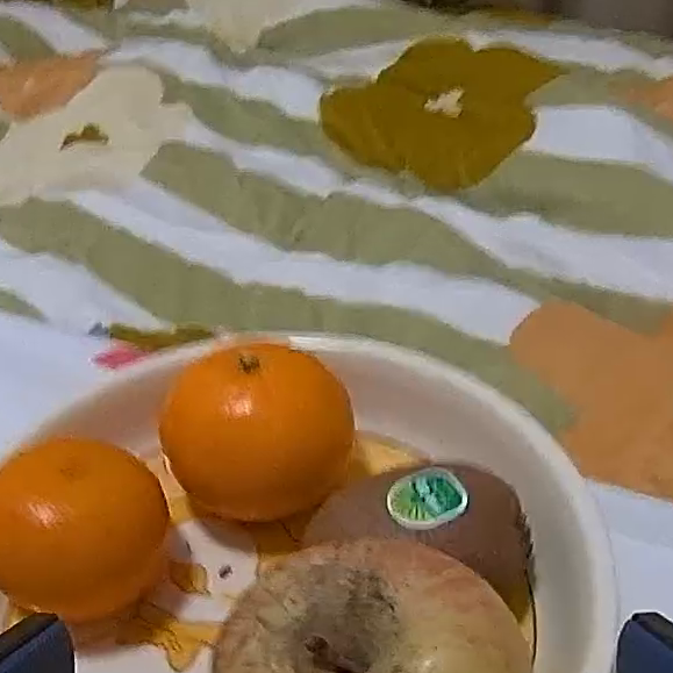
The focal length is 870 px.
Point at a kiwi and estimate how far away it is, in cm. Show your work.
Location: (464, 513)
Opposite edges: (340, 490), (529, 546)
Size in the image = sqrt((529 - 340)**2 + (546 - 490)**2) = 197 px
True size ~ 5.5 cm
Distance from the camera = focal length * true size / size in the image = 870 * 5.5 / 197 = 24.3 cm
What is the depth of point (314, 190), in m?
0.80
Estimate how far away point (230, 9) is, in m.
1.16
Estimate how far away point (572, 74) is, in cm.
79.1
